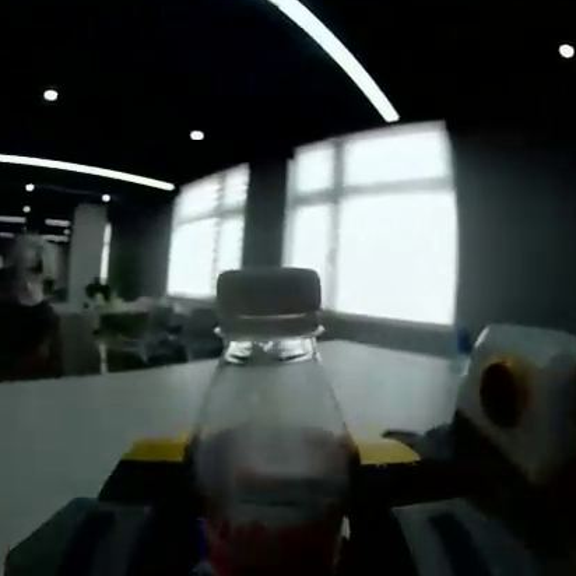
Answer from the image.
The longest side of the white cap at (263,301) is approximately 28mm.
The white cap at (263,301) is approximately 18mm in width.
The white cap at (263,301) has a depth from the camera of 79mm.
